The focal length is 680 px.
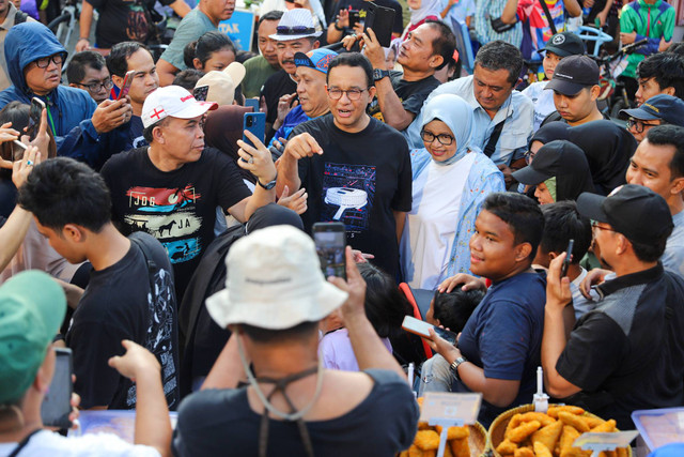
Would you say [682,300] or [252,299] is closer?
[252,299]

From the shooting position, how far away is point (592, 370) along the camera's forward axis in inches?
88.4

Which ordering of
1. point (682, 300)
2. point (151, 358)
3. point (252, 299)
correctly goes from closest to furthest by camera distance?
1. point (252, 299)
2. point (151, 358)
3. point (682, 300)

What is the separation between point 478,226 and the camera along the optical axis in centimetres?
272

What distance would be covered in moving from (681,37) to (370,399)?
297 inches

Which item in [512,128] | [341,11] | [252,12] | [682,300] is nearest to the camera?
[682,300]

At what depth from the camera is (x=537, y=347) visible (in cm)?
251

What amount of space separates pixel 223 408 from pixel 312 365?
0.72 feet

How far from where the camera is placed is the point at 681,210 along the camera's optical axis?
307 centimetres

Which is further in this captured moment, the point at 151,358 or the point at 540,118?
the point at 540,118

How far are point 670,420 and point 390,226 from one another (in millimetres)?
1778

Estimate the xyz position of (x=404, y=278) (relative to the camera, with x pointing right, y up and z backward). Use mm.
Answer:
(371, -298, -4035)

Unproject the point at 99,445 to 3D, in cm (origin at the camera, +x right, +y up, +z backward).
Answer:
(-55, -49, -155)

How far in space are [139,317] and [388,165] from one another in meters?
1.76

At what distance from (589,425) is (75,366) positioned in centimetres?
169

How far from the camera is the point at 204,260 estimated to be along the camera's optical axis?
9.73 ft

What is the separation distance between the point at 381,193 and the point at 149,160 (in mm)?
1210

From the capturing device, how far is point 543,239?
295cm

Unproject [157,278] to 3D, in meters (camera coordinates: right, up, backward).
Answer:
(-0.67, -0.18, -2.49)

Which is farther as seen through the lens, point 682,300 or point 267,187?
point 267,187

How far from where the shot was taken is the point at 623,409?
243 cm

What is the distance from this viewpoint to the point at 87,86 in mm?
4805

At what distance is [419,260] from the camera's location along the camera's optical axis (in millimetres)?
3828
